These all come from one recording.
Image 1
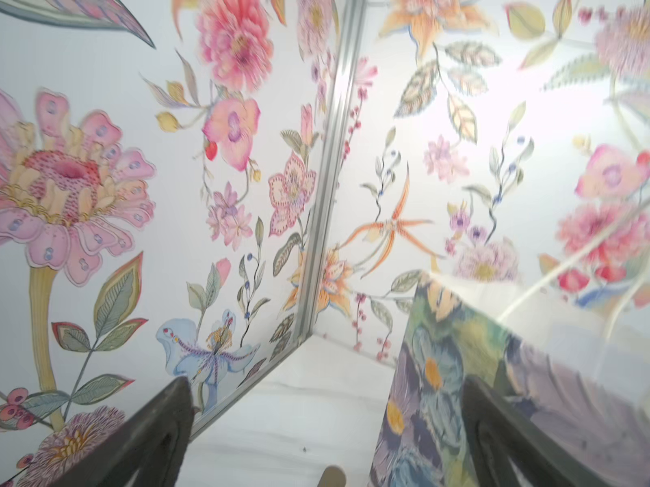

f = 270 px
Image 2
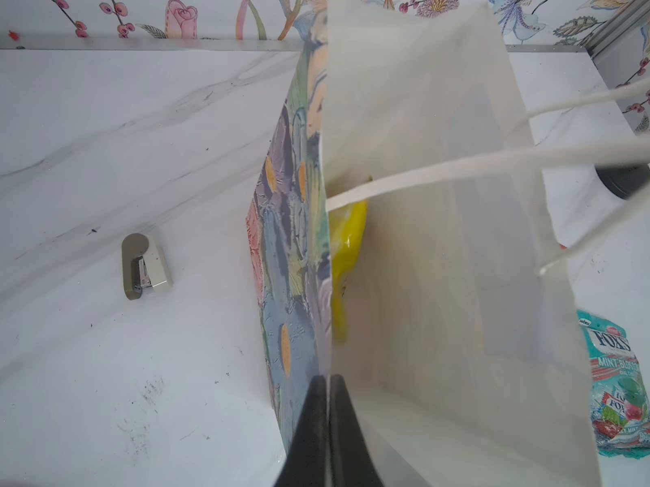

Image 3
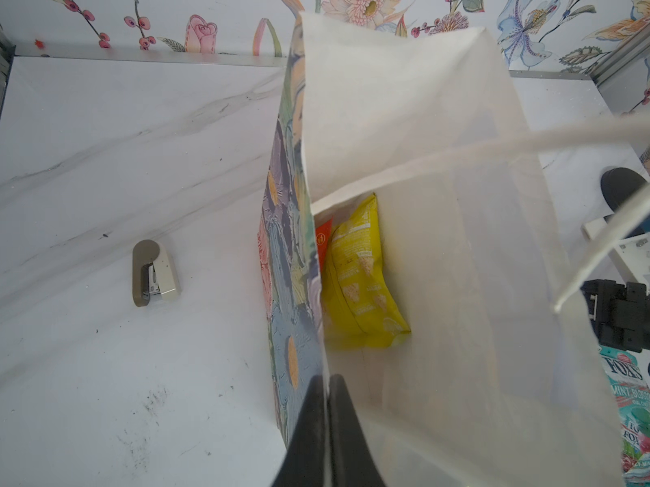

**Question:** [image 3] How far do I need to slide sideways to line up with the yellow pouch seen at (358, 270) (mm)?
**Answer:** 32 mm to the right.

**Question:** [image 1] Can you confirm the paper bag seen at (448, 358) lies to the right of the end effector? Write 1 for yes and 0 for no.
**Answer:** 1

